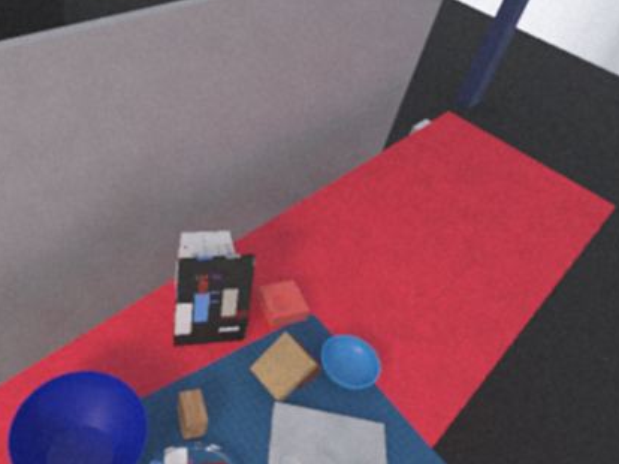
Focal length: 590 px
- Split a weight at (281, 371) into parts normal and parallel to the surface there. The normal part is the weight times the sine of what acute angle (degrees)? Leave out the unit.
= 54
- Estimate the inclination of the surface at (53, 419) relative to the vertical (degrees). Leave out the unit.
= 39
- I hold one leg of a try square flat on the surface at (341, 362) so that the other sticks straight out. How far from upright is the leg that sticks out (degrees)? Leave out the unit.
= 2
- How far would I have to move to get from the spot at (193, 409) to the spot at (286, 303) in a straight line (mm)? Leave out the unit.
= 305
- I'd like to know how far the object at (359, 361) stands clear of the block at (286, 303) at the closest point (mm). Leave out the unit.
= 70
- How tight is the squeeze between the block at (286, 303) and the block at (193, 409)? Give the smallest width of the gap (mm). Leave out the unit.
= 215
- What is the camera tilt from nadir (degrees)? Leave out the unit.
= 48
